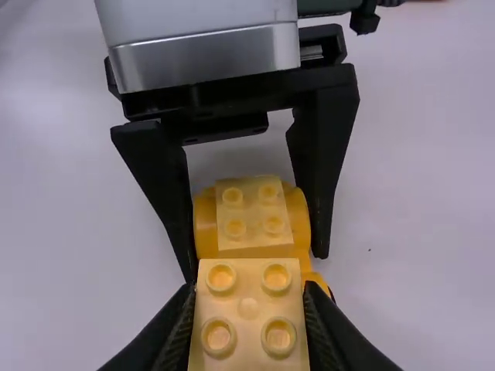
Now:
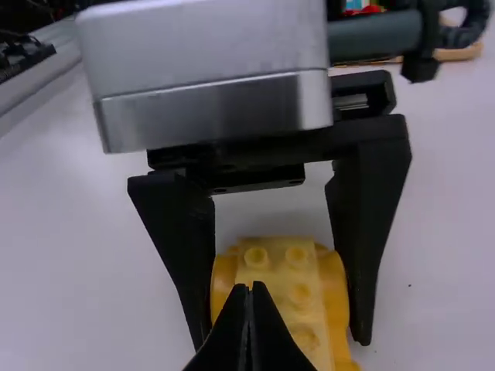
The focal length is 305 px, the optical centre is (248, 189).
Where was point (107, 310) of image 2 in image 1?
[88, 300]
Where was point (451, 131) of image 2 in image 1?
[421, 101]
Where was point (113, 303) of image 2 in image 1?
[93, 293]
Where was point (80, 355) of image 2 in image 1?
[67, 346]
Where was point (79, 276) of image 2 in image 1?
[54, 266]
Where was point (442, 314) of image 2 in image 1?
[398, 290]
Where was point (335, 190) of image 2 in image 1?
moved
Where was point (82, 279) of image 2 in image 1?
[57, 269]
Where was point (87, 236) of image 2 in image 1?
[56, 222]
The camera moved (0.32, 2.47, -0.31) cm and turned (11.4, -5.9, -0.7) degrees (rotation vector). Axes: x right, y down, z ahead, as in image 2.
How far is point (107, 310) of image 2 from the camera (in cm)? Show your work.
In image 1: (88, 300)
Lens distortion: small
With the camera's turn undone = (88, 300) rotated by (-11.4, 5.9, 0.7) degrees = (111, 365)
Shift in y = 365 - 310 = 55 px
Pixels from centre = 365 - 189 = 176 px
Depth = (focal length × move down - pixels from centre × move ahead) / shift = (305 × 2.47 - 176 × (-0.31)) / 55 = (753.35 - (-54.56)) / 55 = 807.91 / 55 = 14.7 cm
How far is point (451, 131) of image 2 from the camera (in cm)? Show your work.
In image 1: (421, 101)
Lens distortion: small
With the camera's turn undone = (421, 101) rotated by (-11.4, 5.9, 0.7) degrees = (458, 163)
Shift in y = 163 - 131 = 32 px
Pixels from centre = 163 - 189 = -26 px
Depth = (focal length × move down - pixels from centre × move ahead) / shift = (305 × 2.47 - (-26) × (-0.31)) / 32 = (753.35 - 8.06) / 32 = 745.29 / 32 = 23.3 cm
